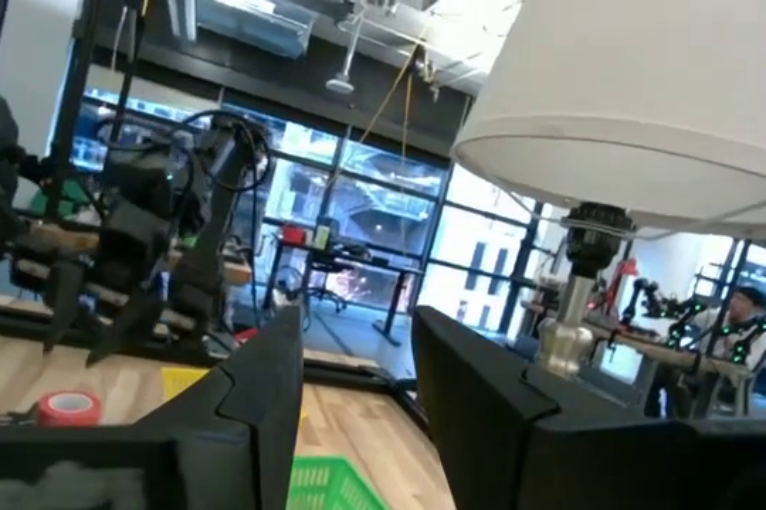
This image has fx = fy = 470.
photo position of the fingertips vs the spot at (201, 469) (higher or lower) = higher
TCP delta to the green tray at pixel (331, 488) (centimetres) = left 0, down 31, forward 24
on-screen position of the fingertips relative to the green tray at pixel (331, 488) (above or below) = above
